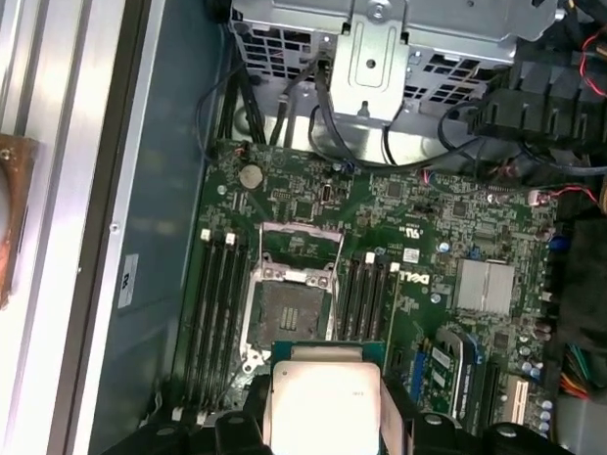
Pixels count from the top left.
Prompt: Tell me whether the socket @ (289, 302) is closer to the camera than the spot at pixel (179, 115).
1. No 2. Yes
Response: 1.

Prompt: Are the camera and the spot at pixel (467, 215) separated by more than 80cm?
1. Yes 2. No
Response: 2.

